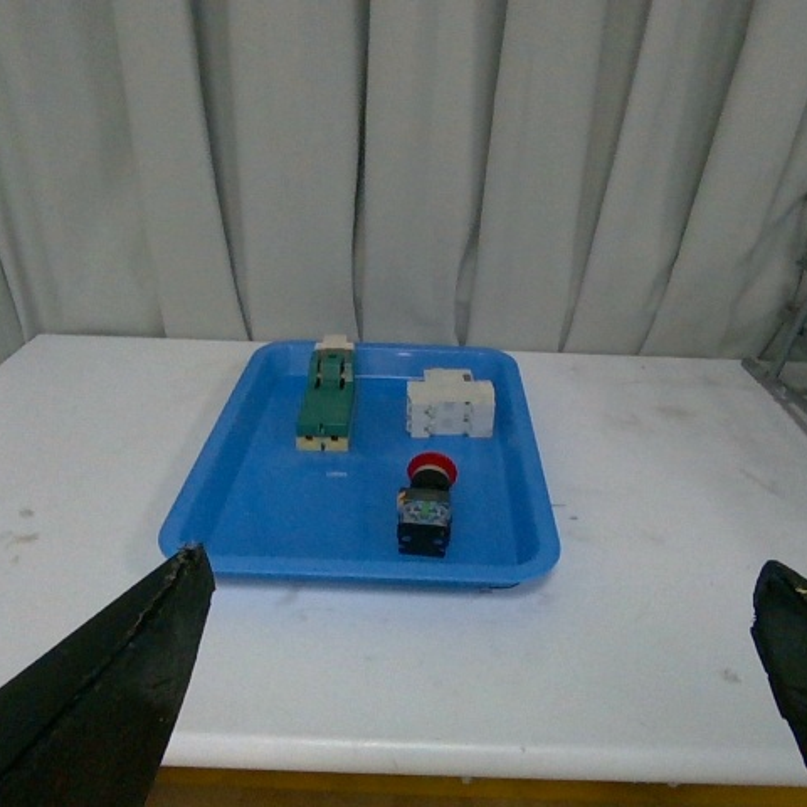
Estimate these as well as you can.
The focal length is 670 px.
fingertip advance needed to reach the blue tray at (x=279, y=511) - 32cm
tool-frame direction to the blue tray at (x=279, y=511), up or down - down
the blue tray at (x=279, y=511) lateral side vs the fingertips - left
